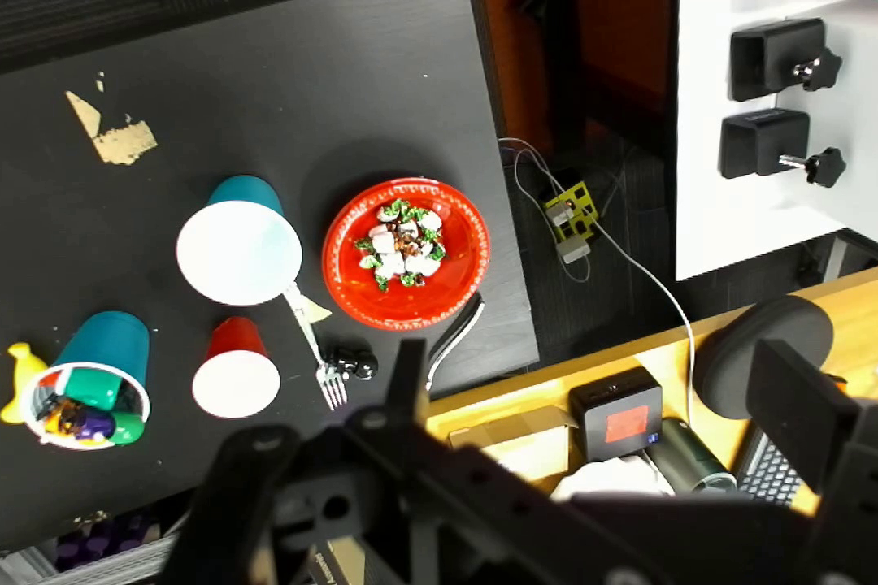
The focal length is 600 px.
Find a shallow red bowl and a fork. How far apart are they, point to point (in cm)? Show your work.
Shallow red bowl: pixel (406, 309), depth ≈ 68.9 cm
Fork: pixel (329, 379), depth ≈ 75.1 cm
Gap across the image ≈ 13.6 cm
Depth gap = 75.1 − 68.9 = 6.2 cm
Distance = √(gap across the image² + depth gap²) = √(13.6² + 6.2²) = 14.9 cm
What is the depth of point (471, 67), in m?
0.600
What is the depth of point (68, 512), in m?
0.752
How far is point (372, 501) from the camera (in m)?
0.116
